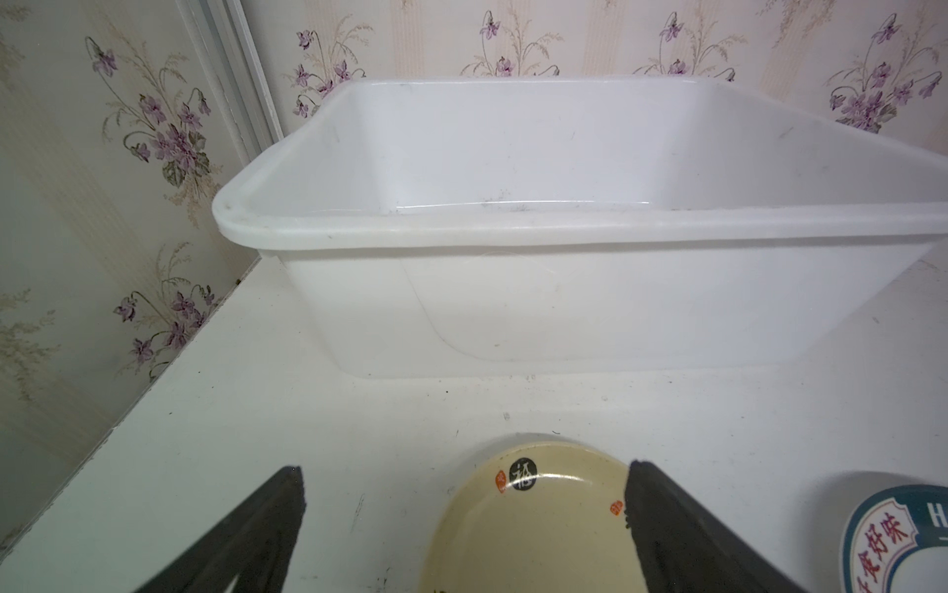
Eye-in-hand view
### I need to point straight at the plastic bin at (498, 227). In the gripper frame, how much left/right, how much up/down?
1.3 cm to the right and 4.6 cm up

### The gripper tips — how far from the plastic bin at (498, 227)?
9.3 cm

